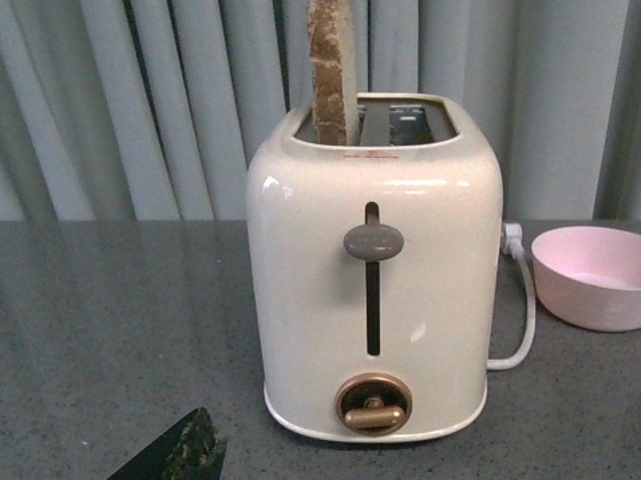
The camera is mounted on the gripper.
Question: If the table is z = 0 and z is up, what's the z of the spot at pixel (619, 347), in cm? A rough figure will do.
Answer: 0cm.

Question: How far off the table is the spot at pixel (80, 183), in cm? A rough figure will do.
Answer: 4cm.

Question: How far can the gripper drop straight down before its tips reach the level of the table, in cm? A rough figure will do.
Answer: 15cm.

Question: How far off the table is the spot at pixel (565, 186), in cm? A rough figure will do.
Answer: 4cm.

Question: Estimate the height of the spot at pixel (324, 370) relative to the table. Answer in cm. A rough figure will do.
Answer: 6cm.

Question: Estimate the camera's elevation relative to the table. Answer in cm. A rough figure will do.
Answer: 22cm.

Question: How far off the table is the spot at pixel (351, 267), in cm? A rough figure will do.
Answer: 12cm.

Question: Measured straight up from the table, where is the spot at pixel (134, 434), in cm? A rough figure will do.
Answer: 0cm.

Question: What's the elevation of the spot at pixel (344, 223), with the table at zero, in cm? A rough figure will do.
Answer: 14cm.

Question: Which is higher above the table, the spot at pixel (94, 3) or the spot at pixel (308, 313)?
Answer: The spot at pixel (94, 3).

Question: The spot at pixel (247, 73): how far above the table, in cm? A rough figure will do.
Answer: 16cm.

